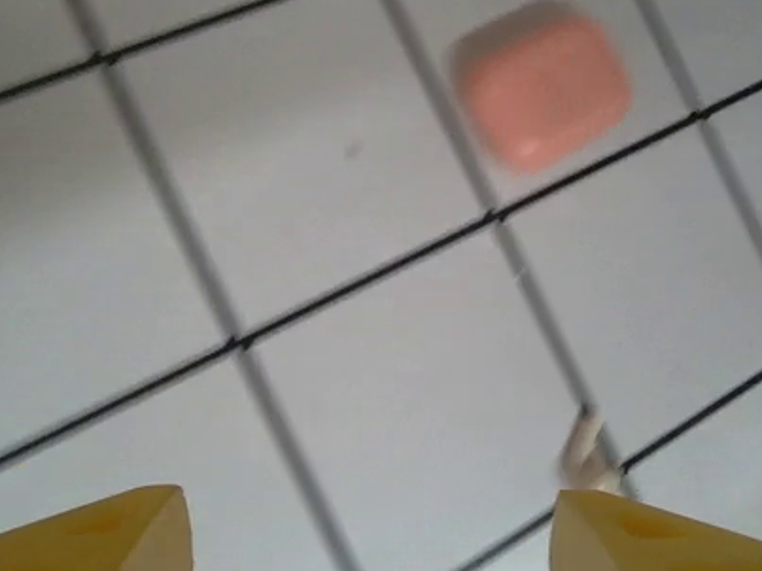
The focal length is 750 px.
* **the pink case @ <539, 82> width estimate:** 0.056 m
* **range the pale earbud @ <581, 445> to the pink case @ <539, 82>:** 0.126 m
